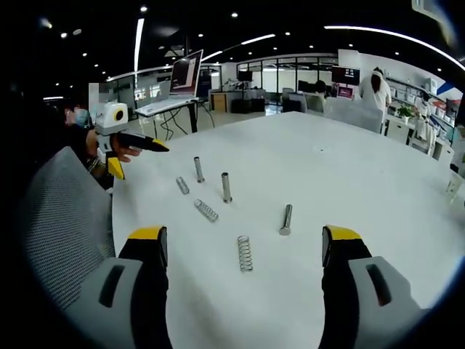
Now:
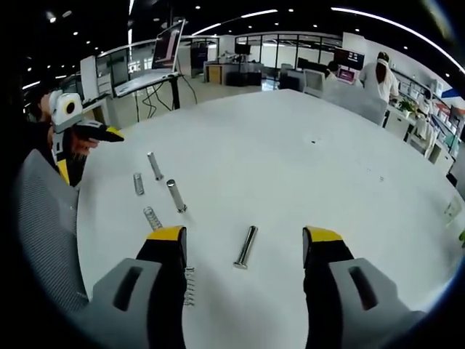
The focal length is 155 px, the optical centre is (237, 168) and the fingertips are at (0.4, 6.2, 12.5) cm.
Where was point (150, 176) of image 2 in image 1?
[192, 179]
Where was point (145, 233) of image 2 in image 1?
[198, 221]
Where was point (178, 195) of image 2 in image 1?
[228, 187]
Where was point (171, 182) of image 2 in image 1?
[225, 174]
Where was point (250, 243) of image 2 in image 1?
[288, 215]
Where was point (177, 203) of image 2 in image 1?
[226, 194]
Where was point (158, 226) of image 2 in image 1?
[212, 214]
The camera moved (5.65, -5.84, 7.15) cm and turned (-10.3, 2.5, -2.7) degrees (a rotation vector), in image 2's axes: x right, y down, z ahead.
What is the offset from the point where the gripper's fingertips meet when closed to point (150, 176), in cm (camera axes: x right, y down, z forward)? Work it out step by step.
Match in image 1: (192, 179)
Lens distortion: too large to triangulate
Estimated depth ≈ 28.9 cm
Right of the camera ≈ -18.3 cm
Down from the camera ≈ 1.6 cm
From the fingertips = (right, down, depth) − fingertips = (-18.3, 1.6, 28.9) − (0.4, 6.2, 12.5) = (-18.7, -4.6, 16.4) cm
Would the fingertips close on that exact spot? no
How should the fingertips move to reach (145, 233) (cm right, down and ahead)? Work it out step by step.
Match in image 1: (198, 221)
Lens distortion: too large to triangulate
Estimated depth ≈ 18.6 cm
Right of the camera ≈ -13.7 cm
Down from the camera ≈ 9.6 cm
From the fingertips = (right, down, depth) − fingertips = (-13.7, 9.6, 18.6) − (0.4, 6.2, 12.5) = (-14.1, 3.4, 6.1) cm
Would the fingertips close on that exact spot? no
